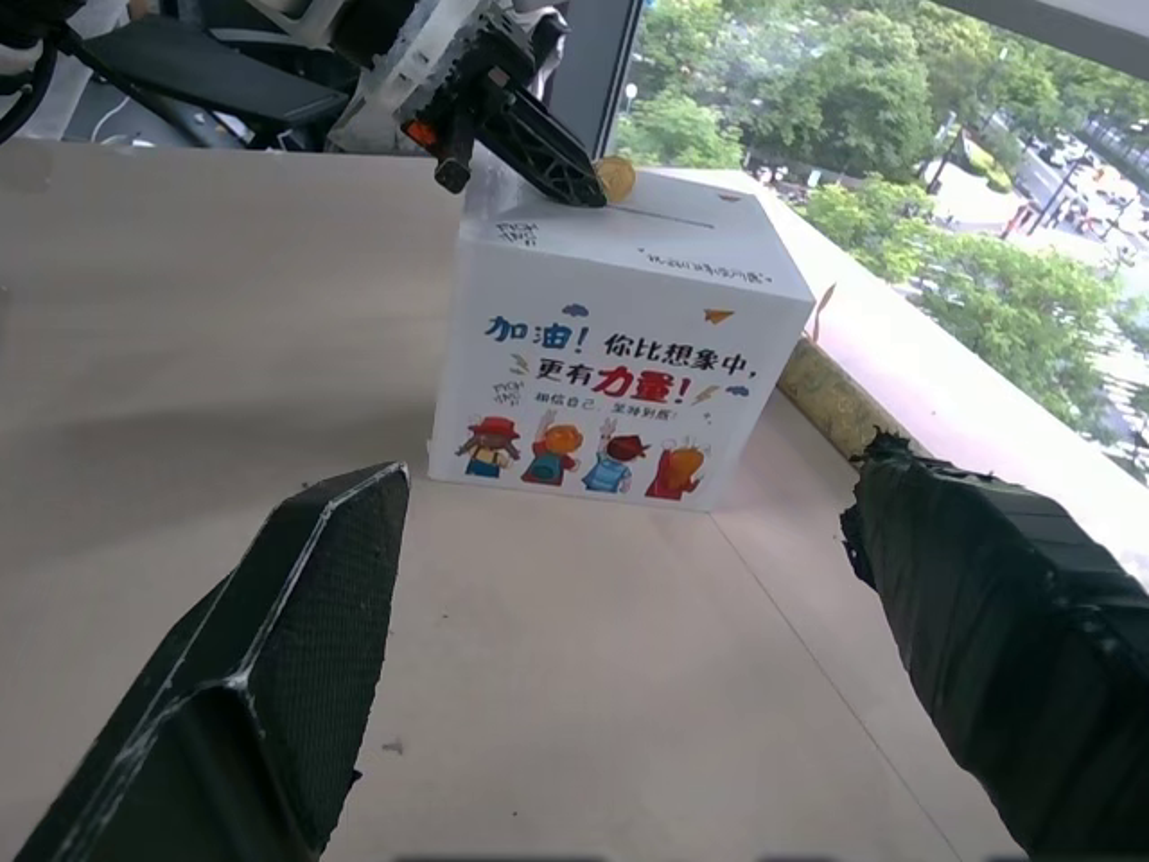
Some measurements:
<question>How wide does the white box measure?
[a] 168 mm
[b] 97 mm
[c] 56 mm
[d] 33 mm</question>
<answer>[a] 168 mm</answer>
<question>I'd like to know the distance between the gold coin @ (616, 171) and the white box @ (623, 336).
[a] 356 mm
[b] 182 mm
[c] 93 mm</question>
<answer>[c] 93 mm</answer>
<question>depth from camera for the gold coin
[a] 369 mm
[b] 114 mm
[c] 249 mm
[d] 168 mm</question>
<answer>[a] 369 mm</answer>
